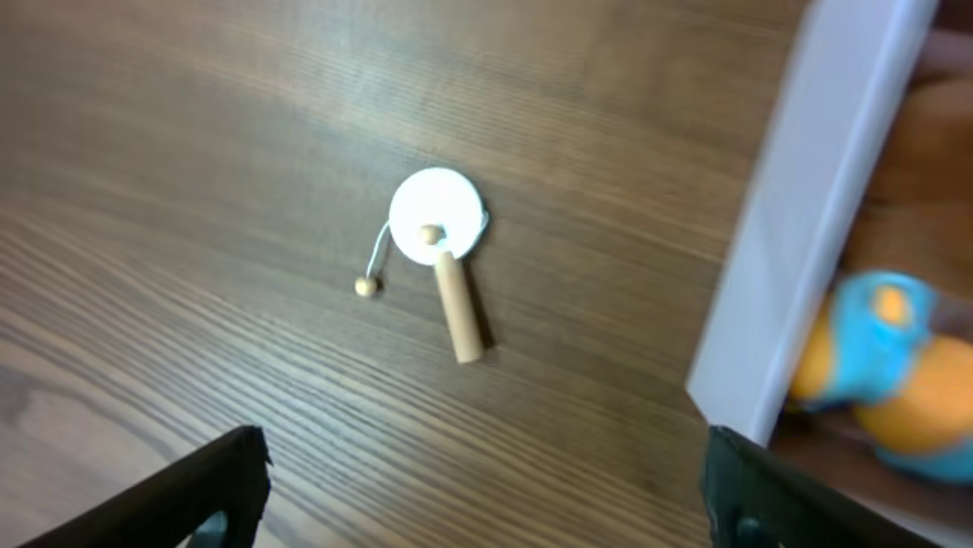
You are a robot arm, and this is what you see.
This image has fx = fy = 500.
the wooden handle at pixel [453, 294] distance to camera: 25.5 cm
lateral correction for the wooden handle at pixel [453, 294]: left
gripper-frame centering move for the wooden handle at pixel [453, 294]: 1.7 cm to the left, then 4.9 cm down
